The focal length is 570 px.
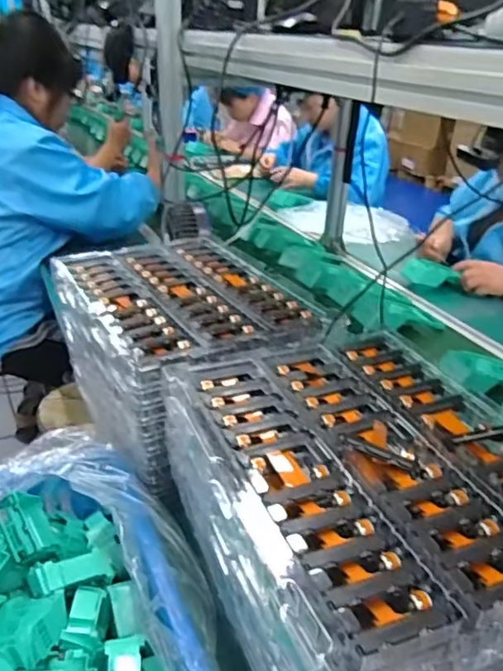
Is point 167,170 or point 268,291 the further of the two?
point 167,170

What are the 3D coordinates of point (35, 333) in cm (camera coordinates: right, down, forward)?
(-58.5, 0.6, 155.9)

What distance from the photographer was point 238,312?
0.733 meters

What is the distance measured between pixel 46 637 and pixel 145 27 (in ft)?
5.124

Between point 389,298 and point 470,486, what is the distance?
932 mm

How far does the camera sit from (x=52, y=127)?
1.652 metres

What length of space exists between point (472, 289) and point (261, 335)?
912mm

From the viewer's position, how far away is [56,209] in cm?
154.0

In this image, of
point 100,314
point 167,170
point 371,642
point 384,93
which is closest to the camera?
point 371,642

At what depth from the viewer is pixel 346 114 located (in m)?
1.538

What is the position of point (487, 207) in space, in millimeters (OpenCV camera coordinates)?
(605, -315, 1504)

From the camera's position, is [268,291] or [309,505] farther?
[268,291]

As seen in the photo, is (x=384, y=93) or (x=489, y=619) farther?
(x=384, y=93)

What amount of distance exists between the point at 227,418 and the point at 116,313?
29.0cm

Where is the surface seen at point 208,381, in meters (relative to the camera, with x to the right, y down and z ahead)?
(-0.043, 0.050, 0.571)

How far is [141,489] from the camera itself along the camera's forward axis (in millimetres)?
631

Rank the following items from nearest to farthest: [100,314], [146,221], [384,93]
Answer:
[384,93]
[100,314]
[146,221]

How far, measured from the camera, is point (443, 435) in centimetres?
48.7

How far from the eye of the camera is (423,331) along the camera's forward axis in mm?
1248

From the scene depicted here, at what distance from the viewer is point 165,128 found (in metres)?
1.398

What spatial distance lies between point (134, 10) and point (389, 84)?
123.5cm

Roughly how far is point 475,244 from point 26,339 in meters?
1.226

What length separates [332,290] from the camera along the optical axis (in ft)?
4.316
